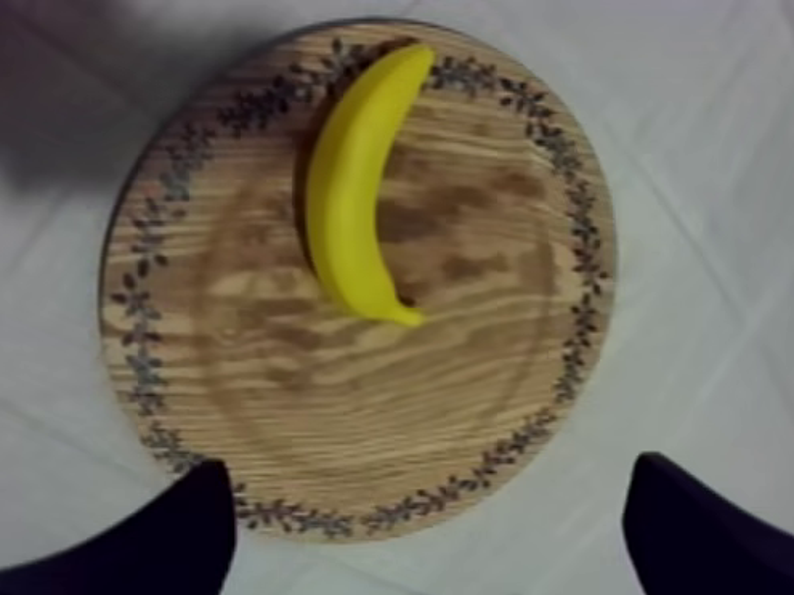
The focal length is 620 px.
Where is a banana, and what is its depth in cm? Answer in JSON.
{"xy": [355, 143], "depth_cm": 28.3}
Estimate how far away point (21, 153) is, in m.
0.25
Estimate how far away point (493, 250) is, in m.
0.37
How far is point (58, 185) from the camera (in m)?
0.26
